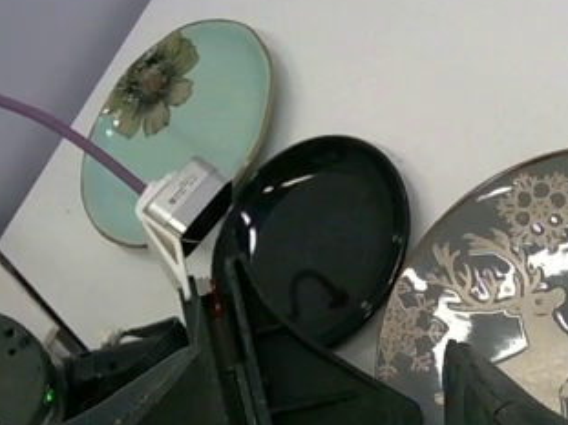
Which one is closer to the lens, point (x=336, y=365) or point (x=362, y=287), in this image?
point (x=336, y=365)

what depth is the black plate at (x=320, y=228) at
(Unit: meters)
0.467

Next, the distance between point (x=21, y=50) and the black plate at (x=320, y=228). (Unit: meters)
0.381

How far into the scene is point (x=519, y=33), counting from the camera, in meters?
0.442

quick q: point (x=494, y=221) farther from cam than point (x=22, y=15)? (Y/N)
N.

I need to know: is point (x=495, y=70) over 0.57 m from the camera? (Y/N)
N.

